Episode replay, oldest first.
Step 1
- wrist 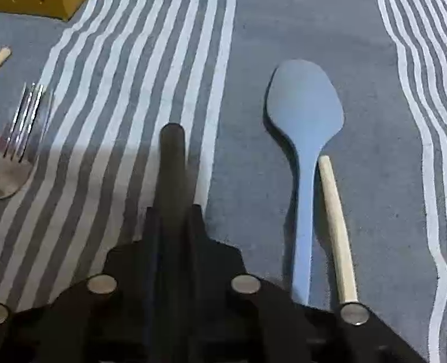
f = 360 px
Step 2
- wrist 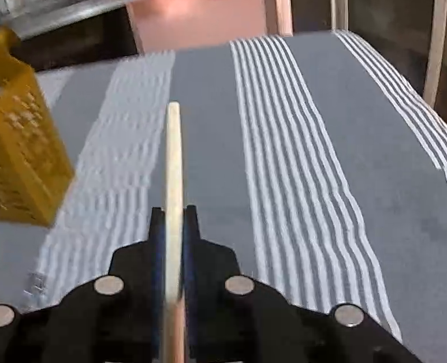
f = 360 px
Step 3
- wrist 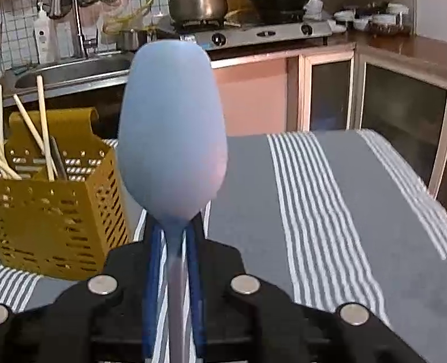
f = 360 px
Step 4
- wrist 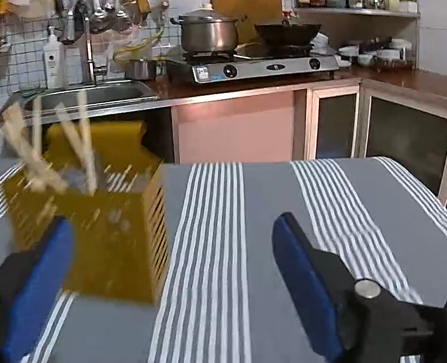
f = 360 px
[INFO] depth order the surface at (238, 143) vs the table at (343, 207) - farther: The surface at (238, 143).
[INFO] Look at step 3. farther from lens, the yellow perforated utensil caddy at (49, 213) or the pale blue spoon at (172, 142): The yellow perforated utensil caddy.
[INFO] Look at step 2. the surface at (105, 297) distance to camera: 2.9in.
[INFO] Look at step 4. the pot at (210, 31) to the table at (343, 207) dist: 41.1in.
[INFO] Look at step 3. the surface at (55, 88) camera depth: 39.1in.
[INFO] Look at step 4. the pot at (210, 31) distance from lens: 51.3in.
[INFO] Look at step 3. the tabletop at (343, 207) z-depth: 17.3in.
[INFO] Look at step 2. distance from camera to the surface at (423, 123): 12.9in.
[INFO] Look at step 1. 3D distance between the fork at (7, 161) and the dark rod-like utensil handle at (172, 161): 2.8in.
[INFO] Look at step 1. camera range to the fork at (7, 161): 5.1in.
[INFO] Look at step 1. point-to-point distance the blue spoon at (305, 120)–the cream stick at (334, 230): 1.8in.
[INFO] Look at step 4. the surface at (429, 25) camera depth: 62.3in.
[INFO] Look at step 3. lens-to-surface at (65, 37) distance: 55.2in.
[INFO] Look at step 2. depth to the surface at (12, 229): 11.6in.
